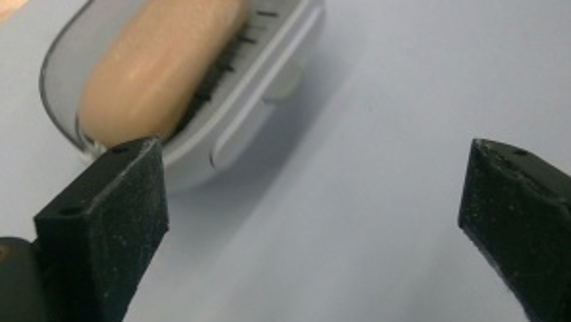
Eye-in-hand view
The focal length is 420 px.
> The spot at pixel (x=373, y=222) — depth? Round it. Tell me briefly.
Depth: 19 cm.
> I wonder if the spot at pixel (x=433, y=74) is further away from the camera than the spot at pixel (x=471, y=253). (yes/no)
yes
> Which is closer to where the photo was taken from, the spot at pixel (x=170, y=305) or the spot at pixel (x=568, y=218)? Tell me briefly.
The spot at pixel (x=568, y=218), by the look of it.
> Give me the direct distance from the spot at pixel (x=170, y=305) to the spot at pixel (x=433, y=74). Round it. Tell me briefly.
Close to 17 cm.
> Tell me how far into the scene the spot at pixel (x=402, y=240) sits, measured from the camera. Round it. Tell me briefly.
The spot at pixel (x=402, y=240) sits about 19 cm away.
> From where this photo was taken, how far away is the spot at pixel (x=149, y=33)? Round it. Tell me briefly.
It's about 17 cm away.
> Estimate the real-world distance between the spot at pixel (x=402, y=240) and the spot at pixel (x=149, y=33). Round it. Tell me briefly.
It's about 14 cm.
